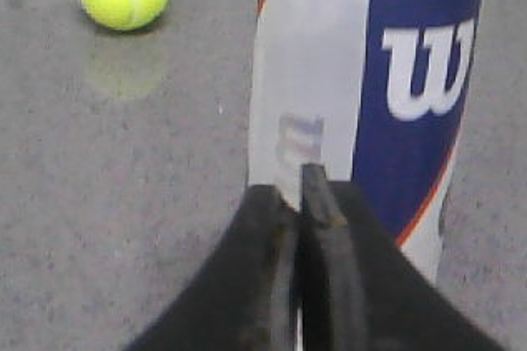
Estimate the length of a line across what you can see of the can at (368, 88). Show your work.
Real size ≈ 6.8 cm
Endpoints: (253, 71), (463, 103)
Size in the image = √((463 − 253)² + (103 − 71)²) = 212 px
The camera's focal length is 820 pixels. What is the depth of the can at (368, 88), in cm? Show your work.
Depth = focal length × real size / size in the image = 820 × 6.8 / 212 = 26.3 cm
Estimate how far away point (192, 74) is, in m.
0.542
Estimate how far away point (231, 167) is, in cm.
45.7
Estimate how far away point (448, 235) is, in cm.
43.4
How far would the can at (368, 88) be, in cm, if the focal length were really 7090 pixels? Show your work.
Depth = focal length × real size / size in the image = 7090 × 6.8 / 212 = 227.4 cm
